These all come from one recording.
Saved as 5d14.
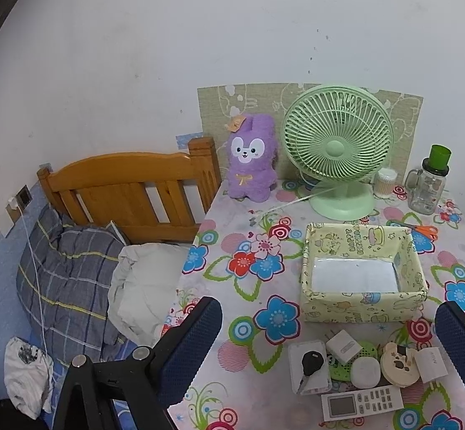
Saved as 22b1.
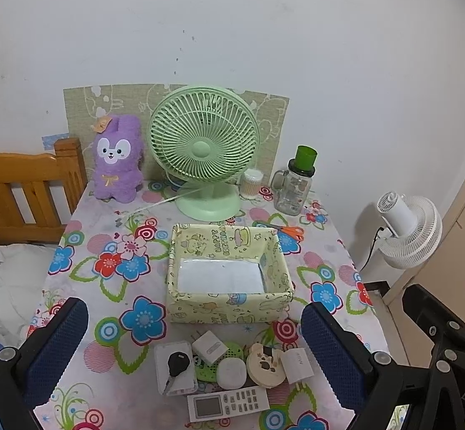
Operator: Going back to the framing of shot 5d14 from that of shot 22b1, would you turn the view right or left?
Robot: left
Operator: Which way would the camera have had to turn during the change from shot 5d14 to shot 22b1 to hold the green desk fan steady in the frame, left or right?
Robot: left
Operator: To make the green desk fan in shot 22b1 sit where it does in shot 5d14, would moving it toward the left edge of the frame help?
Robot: no
